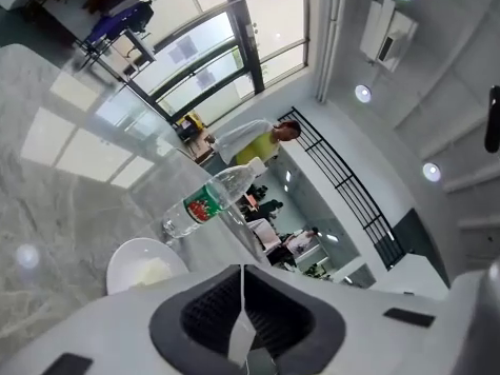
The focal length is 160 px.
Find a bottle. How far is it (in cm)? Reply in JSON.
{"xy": [224, 189], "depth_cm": 30.1}
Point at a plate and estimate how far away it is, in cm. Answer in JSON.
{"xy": [134, 254], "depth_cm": 20.4}
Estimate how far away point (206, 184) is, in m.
0.306
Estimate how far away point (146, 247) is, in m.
0.233
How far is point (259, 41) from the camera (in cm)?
290.2
